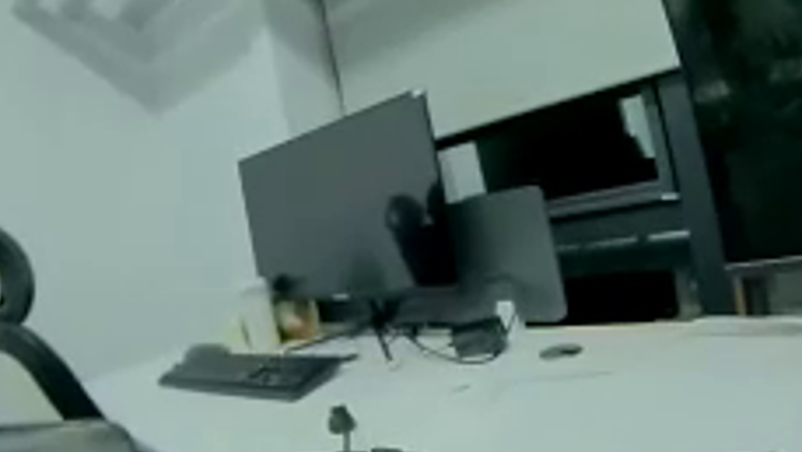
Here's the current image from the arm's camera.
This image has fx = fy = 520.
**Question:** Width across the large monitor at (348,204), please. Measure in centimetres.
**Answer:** 36.3 cm

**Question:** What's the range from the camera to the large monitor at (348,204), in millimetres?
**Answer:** 1033 mm

